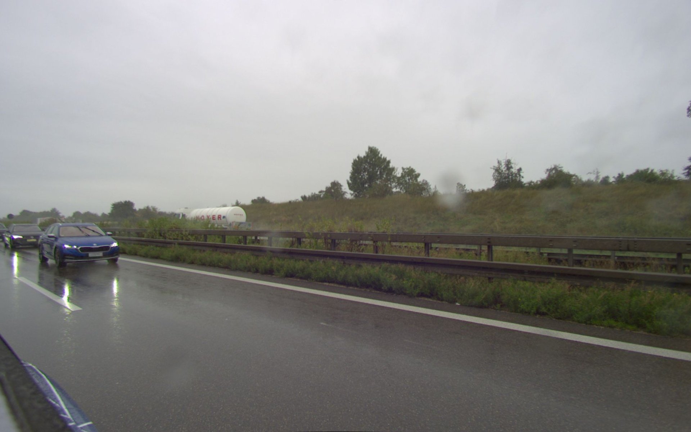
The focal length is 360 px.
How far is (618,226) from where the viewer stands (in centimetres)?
2471

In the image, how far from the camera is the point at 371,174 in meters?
62.3

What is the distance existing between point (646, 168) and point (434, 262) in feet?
119

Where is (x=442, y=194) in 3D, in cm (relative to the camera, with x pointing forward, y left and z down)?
(4256, -1214, -234)

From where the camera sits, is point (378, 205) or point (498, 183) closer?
point (378, 205)

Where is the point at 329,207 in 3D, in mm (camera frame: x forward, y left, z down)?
(50703, 1504, -1065)

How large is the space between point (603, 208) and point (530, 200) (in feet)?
20.4

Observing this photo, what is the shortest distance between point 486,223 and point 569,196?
7.75 meters

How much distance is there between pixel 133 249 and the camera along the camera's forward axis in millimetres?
16720

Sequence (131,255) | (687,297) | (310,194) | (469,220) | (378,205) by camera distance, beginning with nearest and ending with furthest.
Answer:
1. (687,297)
2. (131,255)
3. (469,220)
4. (378,205)
5. (310,194)

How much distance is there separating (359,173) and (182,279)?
2046 inches

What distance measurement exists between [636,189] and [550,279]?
31.6 metres

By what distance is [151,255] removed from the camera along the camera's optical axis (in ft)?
49.9

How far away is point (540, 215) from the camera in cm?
3001

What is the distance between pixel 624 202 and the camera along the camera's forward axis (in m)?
27.5

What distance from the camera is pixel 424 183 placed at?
4488cm

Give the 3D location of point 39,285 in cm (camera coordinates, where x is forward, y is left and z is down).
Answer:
(880, 737, 168)

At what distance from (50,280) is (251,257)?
521cm

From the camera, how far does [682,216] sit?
78.2 ft

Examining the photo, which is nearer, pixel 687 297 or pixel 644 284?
pixel 687 297

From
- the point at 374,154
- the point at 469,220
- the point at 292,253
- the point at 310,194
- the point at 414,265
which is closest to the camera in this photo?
the point at 414,265

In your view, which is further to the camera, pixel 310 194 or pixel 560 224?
pixel 310 194

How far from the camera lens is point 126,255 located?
17444 mm
